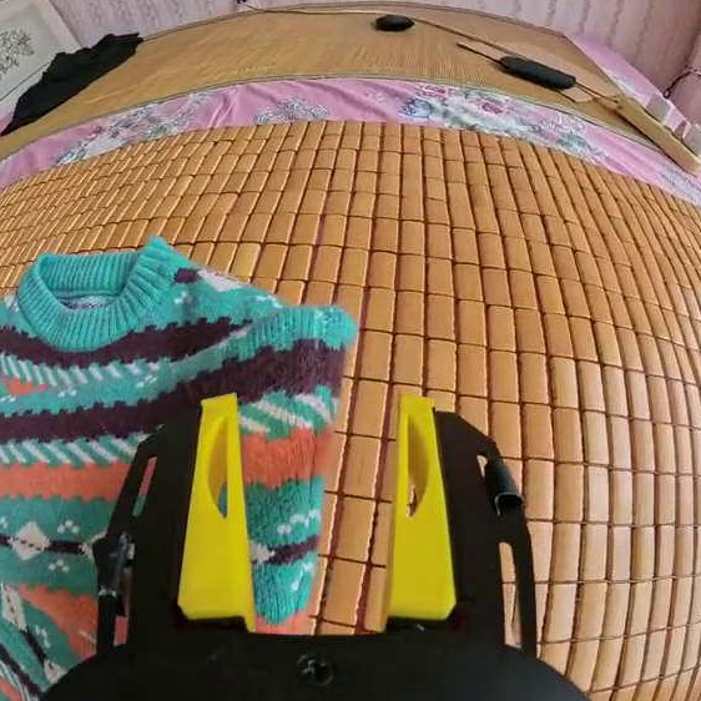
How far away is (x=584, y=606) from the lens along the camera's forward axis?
0.15 metres

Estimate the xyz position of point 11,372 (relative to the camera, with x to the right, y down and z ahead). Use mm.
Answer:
(-290, 8, 214)

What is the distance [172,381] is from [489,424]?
0.21m

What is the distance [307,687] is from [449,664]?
0.89 inches

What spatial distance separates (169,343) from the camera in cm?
22.4

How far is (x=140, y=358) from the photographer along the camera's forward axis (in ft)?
0.73

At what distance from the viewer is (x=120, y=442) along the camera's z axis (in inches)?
7.81

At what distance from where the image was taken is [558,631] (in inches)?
5.90

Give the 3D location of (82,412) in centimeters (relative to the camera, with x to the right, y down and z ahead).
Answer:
(-19.5, 4.0, 20.7)

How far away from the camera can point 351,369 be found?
23.6 centimetres

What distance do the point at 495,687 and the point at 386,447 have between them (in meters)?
0.18

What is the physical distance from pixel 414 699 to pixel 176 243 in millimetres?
357

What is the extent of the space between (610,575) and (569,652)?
0.185ft

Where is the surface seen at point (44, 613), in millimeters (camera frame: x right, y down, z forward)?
(-211, 175, 136)

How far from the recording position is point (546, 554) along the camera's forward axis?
6.86 inches

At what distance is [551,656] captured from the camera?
0.14 m

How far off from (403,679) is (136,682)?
0.138 ft

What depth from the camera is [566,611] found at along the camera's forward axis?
0.15m
